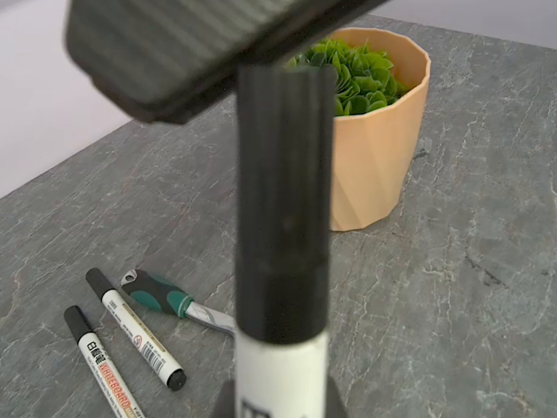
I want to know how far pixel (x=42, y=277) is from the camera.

That's 37.2cm.

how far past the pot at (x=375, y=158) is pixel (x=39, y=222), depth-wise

by 13.9cm

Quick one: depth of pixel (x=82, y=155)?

Its depth is about 50.5cm.

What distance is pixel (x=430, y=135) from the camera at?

Around 42.6cm.

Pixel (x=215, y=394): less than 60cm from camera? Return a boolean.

true

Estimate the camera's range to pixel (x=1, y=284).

About 37.5cm from the camera.

